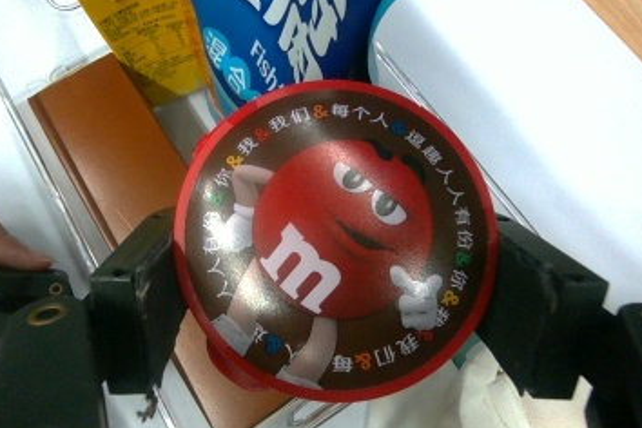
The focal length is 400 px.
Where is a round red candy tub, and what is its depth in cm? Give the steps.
Location: (336, 236)
Edges: (175, 241), (497, 241)
Size in pixels = 497 - 175 = 322 px
True size ~ 6.6 cm
Distance from the camera = focal length * true size / size in pixels = 400 * 6.6 / 322 = 8.2 cm
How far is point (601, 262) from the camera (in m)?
0.228
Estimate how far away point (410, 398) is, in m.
0.197
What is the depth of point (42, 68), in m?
0.267
